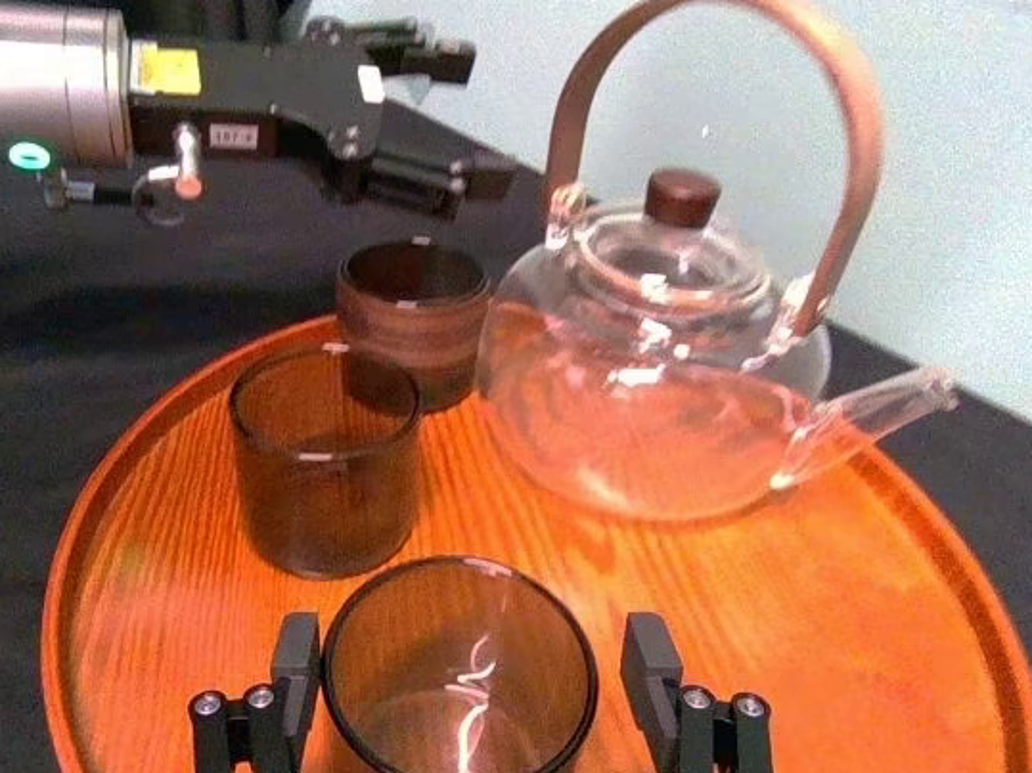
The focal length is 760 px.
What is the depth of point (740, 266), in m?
0.283
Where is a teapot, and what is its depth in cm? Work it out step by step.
Position in the image: (653, 374)
Opposite edges: (621, 16), (744, 506)
Span in the image = √((744 − 621)² + (506 − 16)²) = 505 px
Physical span ≈ 18.8 cm
Depth = focal length × physical span / span in the image = 760 × 18.8 / 505 = 28.3 cm
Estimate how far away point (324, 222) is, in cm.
53.1
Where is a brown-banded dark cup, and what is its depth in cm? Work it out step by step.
Position in the image: (397, 282)
Opposite edges: (341, 324), (481, 324)
Span in the image = 481 − 341 = 140 px
Physical span ≈ 6.2 cm
Depth = focal length × physical span / span in the image = 760 × 6.2 / 140 = 33.7 cm
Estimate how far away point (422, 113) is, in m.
0.776
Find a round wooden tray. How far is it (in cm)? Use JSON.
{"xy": [835, 599], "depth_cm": 27.7}
